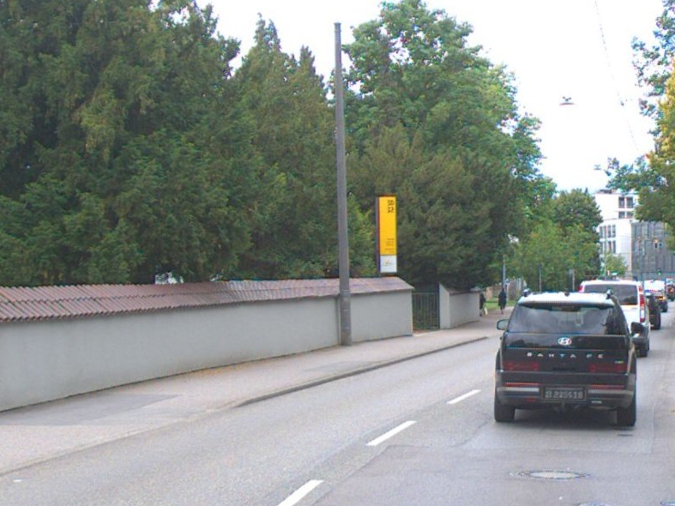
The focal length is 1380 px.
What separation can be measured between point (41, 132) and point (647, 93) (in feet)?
96.7

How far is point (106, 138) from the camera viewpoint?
2795cm

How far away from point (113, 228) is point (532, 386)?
14.8 meters

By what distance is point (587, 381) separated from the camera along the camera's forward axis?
16.9m

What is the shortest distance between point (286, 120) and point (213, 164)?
13.1 meters

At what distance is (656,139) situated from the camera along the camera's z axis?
5426 centimetres

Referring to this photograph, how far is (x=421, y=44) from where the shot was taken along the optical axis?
7071 cm

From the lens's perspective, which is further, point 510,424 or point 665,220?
point 665,220

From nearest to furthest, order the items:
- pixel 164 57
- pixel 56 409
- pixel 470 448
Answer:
pixel 470 448 < pixel 56 409 < pixel 164 57

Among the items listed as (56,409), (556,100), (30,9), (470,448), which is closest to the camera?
(470,448)

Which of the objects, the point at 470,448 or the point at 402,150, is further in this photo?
the point at 402,150

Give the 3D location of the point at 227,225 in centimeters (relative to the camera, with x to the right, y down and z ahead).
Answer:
(-244, -57, 3212)

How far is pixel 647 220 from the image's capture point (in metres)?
52.5

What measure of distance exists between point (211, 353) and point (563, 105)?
17.4 metres

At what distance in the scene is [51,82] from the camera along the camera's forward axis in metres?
29.3

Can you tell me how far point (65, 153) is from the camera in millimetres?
29513

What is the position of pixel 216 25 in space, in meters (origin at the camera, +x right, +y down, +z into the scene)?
(-2.86, -5.22, 34.30)

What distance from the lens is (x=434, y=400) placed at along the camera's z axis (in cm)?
2240

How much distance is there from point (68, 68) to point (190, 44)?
15.9 feet

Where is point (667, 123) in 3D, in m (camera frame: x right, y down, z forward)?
(11.41, -4.30, 47.25)

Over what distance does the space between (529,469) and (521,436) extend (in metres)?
3.38

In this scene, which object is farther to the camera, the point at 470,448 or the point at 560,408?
the point at 560,408

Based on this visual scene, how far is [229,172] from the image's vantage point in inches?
1206
